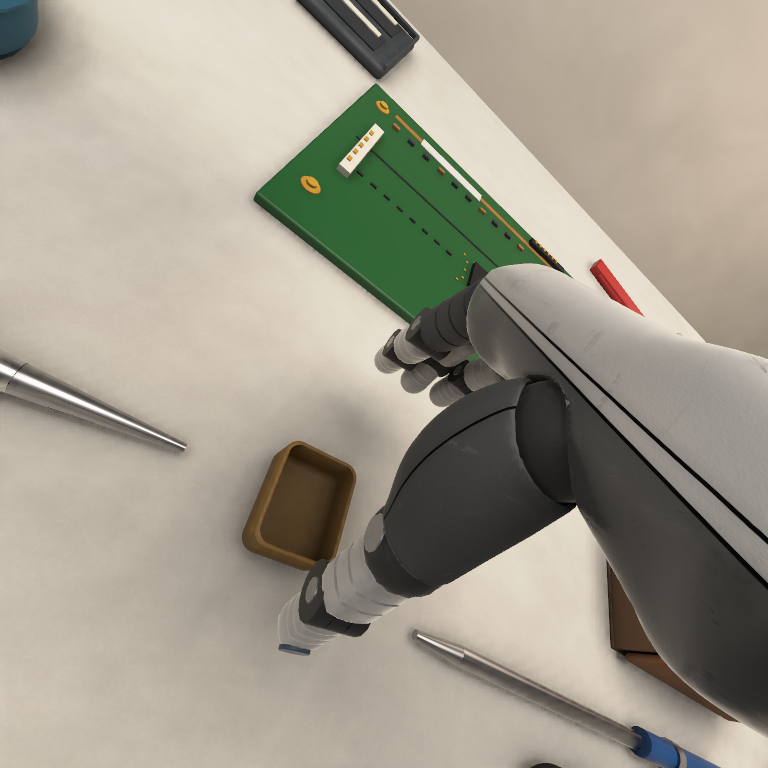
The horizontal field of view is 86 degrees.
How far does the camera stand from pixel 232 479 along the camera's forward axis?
26.8 cm

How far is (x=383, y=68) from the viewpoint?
0.60 meters

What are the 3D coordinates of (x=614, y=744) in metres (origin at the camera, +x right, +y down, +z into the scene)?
(0.204, 0.319, 0.362)

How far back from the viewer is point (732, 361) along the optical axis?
0.07 meters

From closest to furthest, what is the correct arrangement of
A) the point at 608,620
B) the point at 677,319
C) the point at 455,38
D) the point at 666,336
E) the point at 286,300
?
the point at 666,336
the point at 286,300
the point at 608,620
the point at 677,319
the point at 455,38

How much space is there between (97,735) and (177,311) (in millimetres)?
238

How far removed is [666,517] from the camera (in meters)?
0.07

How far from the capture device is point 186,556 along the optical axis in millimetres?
236

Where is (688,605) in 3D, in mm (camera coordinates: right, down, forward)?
(50, 36, 67)

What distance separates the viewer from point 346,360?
1.194 feet

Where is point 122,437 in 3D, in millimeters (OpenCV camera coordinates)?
(-155, 32, 242)

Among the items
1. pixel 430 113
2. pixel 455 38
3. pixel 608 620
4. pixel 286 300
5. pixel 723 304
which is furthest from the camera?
pixel 723 304

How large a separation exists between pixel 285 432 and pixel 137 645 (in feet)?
0.48

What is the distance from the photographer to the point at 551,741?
0.33m

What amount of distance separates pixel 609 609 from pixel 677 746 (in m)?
0.12

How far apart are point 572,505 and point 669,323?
3.639 ft

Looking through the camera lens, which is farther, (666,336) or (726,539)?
(666,336)

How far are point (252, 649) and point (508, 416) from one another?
0.23m

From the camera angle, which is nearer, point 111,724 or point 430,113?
point 111,724

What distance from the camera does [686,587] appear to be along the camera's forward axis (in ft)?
0.22

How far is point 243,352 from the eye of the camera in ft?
1.01

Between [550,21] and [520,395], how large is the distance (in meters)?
1.83

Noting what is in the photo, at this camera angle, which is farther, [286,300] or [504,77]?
[504,77]
